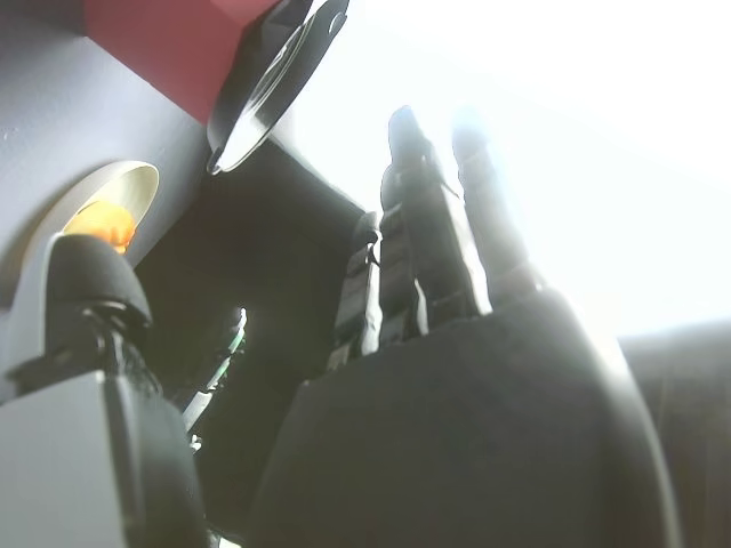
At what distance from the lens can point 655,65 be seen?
1.406 ft

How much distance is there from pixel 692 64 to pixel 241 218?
79.7 centimetres

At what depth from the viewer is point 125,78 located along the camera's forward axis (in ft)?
1.047

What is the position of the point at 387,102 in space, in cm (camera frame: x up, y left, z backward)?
(29.2, 0.5, -57.9)

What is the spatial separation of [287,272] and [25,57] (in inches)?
25.23

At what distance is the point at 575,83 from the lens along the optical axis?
1.552 feet

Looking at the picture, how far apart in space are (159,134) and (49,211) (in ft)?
0.521

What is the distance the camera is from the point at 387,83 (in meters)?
0.562

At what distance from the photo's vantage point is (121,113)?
35.4cm

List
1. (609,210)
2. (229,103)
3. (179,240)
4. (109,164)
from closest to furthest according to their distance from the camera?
(229,103), (109,164), (609,210), (179,240)

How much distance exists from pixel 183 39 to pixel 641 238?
0.623 metres

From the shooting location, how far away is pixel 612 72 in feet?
1.474

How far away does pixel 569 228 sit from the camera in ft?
2.007

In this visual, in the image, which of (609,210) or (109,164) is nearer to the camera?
(109,164)

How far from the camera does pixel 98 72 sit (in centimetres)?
28.2

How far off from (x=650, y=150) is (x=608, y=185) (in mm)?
67

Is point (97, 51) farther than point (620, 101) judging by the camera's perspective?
No

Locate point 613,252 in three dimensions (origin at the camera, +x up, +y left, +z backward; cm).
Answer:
(6.3, -36.1, -60.9)

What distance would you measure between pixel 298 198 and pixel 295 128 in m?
0.158

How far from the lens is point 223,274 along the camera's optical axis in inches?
32.98

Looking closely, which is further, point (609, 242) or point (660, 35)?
point (609, 242)

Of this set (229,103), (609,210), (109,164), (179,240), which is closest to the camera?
(229,103)

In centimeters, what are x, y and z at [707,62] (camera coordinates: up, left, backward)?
(25.6, -35.4, -40.8)
